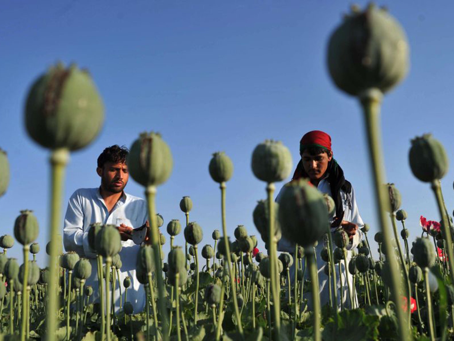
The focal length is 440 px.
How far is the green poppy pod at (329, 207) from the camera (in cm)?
215.6
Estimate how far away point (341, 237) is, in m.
2.717
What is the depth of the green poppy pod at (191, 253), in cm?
522.7
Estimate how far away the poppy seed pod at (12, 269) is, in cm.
226.8
